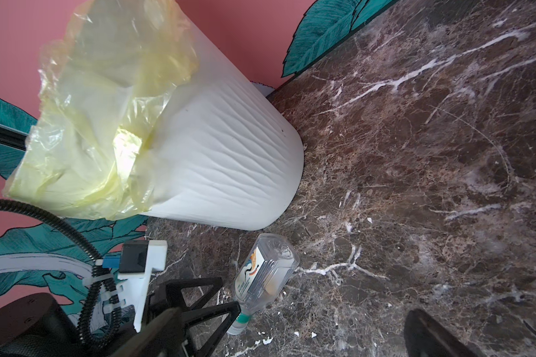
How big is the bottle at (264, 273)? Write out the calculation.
True size ≈ 16.5 cm
Endpoints: (231, 334), (285, 238)
Size in the image = sqrt((285 - 231)^2 + (334 - 238)^2) = 110 px
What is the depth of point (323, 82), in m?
0.420
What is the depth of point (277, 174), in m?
0.343
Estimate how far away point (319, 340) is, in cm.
29.5
